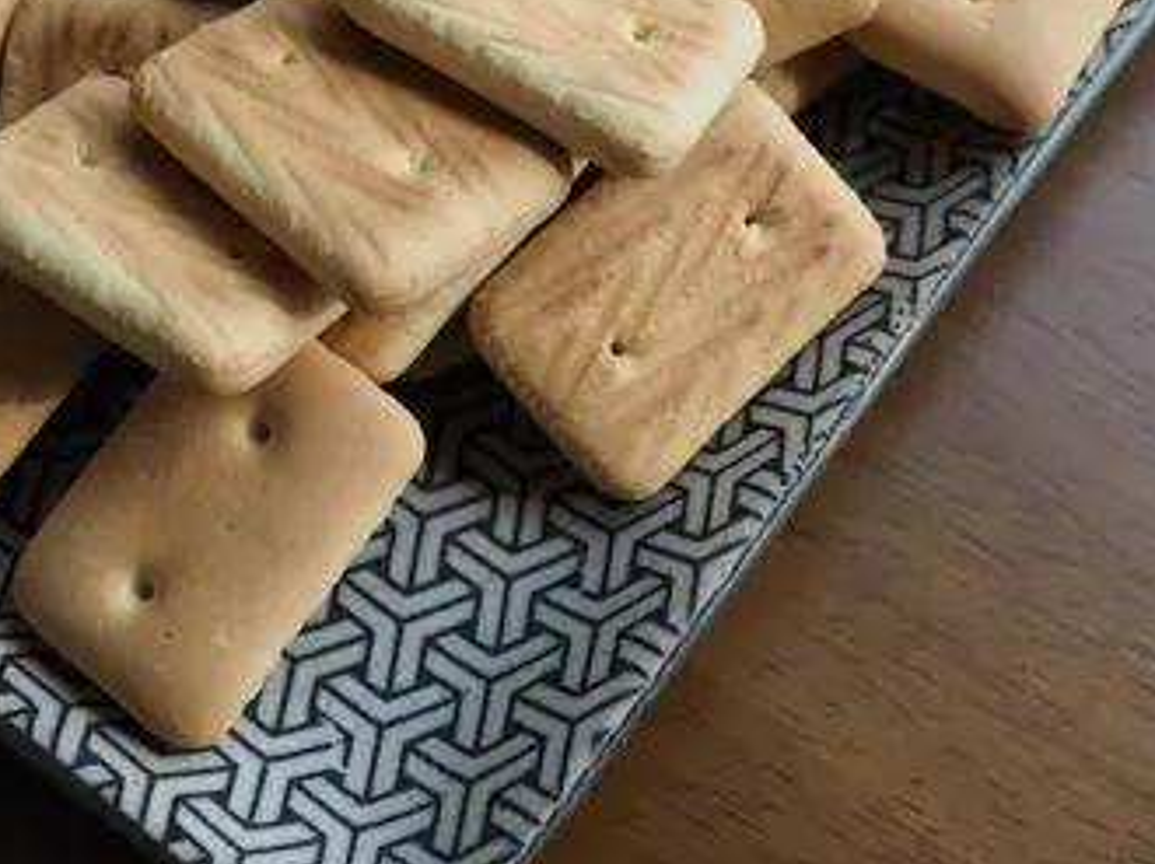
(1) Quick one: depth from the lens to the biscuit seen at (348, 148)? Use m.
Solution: 0.374 m
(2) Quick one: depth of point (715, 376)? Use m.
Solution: 0.382 m
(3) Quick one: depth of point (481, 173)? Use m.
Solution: 0.376 m
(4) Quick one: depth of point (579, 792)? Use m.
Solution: 0.366 m
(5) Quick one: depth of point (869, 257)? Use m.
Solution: 0.388 m
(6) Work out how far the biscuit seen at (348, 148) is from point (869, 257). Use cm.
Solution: 6.2 cm
